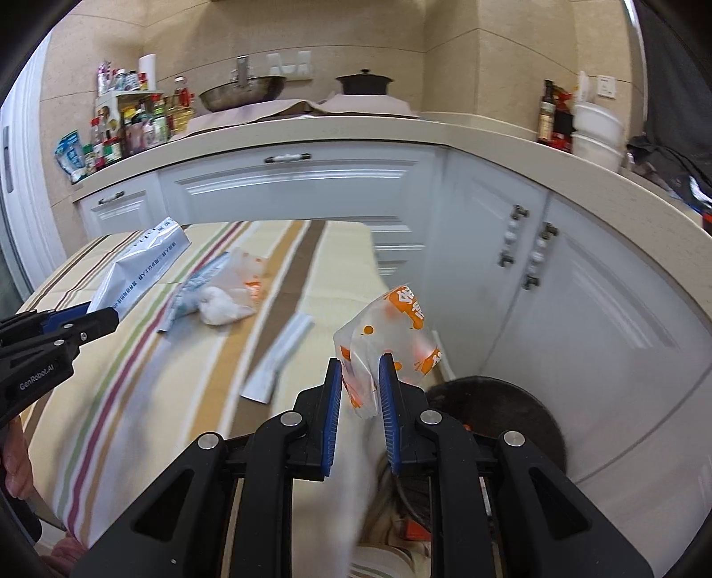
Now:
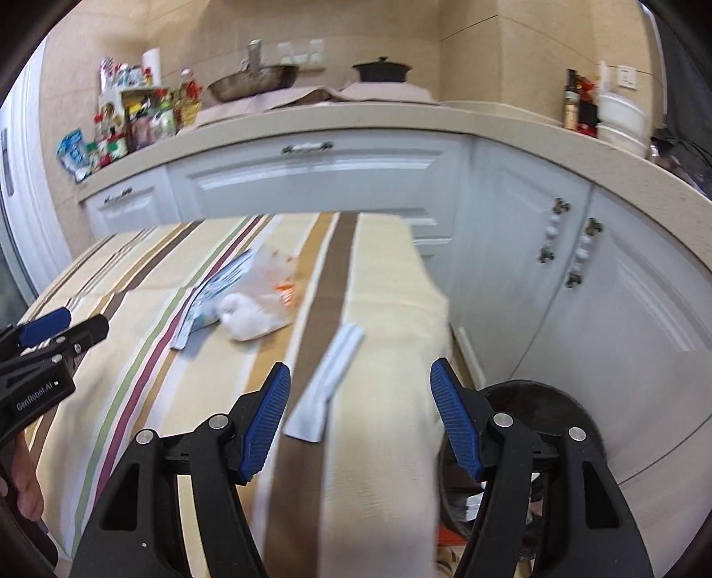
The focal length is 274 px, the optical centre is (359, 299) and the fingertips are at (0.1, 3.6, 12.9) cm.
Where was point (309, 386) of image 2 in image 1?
[263, 360]
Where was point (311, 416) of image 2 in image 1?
[262, 382]
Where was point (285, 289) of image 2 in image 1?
[253, 285]
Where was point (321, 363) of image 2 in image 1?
[274, 343]
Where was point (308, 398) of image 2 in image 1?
[261, 369]
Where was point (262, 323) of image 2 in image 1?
[231, 311]
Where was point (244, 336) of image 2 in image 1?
[216, 321]
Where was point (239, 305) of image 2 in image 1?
[213, 296]
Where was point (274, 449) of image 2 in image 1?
[232, 407]
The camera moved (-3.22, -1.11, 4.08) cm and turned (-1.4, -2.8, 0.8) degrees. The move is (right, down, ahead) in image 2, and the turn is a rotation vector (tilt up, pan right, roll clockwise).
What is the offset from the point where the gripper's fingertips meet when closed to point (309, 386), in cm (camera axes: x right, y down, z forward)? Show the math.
Match in image 1: (263, 360)
Lens distortion: small
Without the rotation = (263, 360) rotated by (1.4, 2.8, -0.8) degrees = (279, 353)
Disparity in y = 353 - 386 = -33 px
Pixels from centre = 353 - 299 = 54 px
Depth = (focal length * move down - pixels from centre * move ahead) / disparity = (274 * (-1.11) - 54 * 4.08) / (-33) = (-304.14 - 220.32) / (-33) = -524.46 / (-33) = 15.9 cm
Right of the camera ≈ -3.1 cm
Down from the camera ≈ 5.3 cm
From the fingertips = (right, down, depth) - fingertips = (-3.1, 5.3, 15.9) - (0.1, 3.6, 12.9) = (-3.2, 1.7, 3.0) cm
Between the fingers? no
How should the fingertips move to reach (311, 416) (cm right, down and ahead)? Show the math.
Match in image 1: (262, 382)
Lens distortion: small
Without the rotation = (262, 382) rotated by (1.4, 2.8, -0.8) degrees = (279, 375)
Disparity in y = 375 - 416 = -41 px
Pixels from centre = 375 - 299 = 76 px
Depth = (focal length * move down - pixels from centre * move ahead) / disparity = (274 * (-1.11) - 76 * 4.08) / (-41) = (-304.14 - 310.08) / (-41) = -614.22 / (-41) = 15.0 cm
Right of the camera ≈ -2.9 cm
Down from the camera ≈ 7.0 cm
From the fingertips = (right, down, depth) - fingertips = (-2.9, 7.0, 15.0) - (0.1, 3.6, 12.9) = (-3.0, 3.4, 2.1) cm
Between the fingers? no
